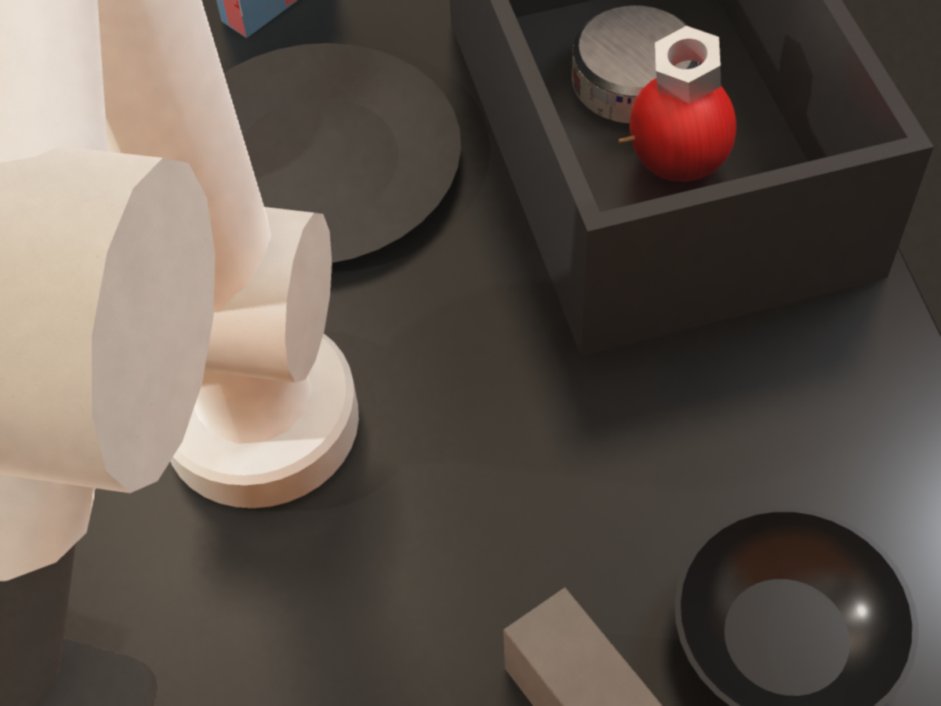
<question>does the nut near (684, 50) sit further than 56 cm away from the lens
Reply YES or NO.</question>
<answer>YES</answer>
<question>What's the distance to pixel (907, 242) from the camera position? Roughly is fine. Reply in plain English.</question>
<answer>Estimated at 172 cm.</answer>
<question>Report the depth value at the can near (619, 58). Roughly is fine. Reply in plain English.</question>
<answer>Around 93 cm.</answer>
<question>Check whether the distance from the camera to the plate near (346, 140) exceeds 200 cm. Reply YES or NO.</question>
<answer>NO</answer>
<question>How far back from the lens is pixel (797, 135)? Roughly is fine. Reply in plain English.</question>
<answer>Somewhere near 93 cm.</answer>
<question>Camera-to-pixel (326, 187) range? Roughly is fine. Reply in plain English.</question>
<answer>That's 92 cm.</answer>
<question>Does pixel (621, 78) appear deeper in the image than pixel (857, 9)? Reply YES or NO.</question>
<answer>NO</answer>
